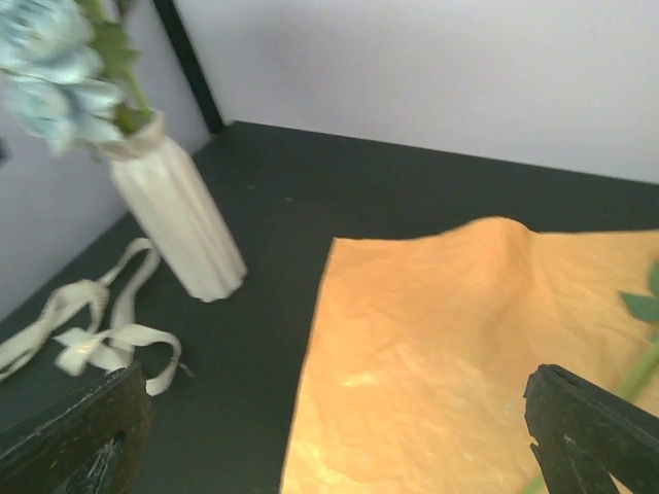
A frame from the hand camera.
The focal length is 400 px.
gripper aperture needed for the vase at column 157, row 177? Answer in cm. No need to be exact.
The true width of the vase at column 157, row 177 is 8 cm.

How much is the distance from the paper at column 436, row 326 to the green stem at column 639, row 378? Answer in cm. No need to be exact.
A string stretched from the paper at column 436, row 326 to the green stem at column 639, row 378 would measure 18 cm.

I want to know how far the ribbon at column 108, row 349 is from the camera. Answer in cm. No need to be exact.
The picture puts the ribbon at column 108, row 349 at a depth of 49 cm.

